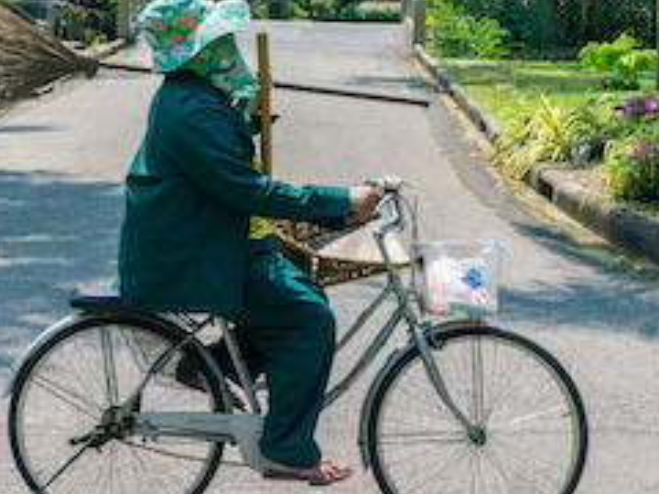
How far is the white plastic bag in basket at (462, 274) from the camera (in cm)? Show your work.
Edges: (421, 278), (500, 278)
Real span ≈ 23.6 cm
Span in pixels = 500 − 421 = 79 px
Focal length ≈ 1550 px
Distance = focal length × real span / span in pixels = 1550 × 23.6 / 79 = 463.0 cm
